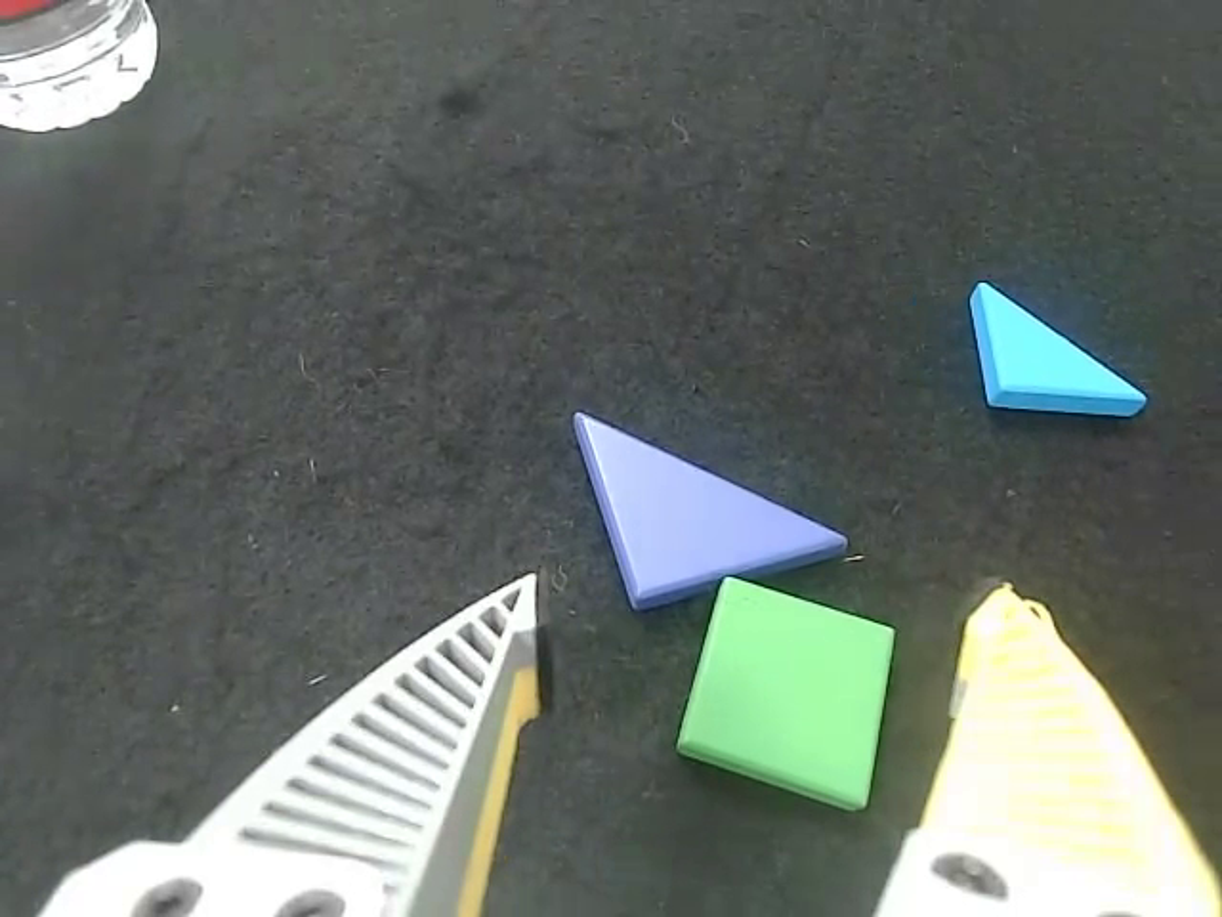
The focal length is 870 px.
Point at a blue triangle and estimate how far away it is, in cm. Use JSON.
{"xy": [1049, 358], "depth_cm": 20.5}
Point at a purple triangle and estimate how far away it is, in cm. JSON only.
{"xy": [697, 516], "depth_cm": 18.2}
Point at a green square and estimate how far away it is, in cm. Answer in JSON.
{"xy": [785, 692], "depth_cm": 16.2}
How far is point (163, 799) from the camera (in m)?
0.161
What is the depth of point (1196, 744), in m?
0.169
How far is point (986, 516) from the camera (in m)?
0.193
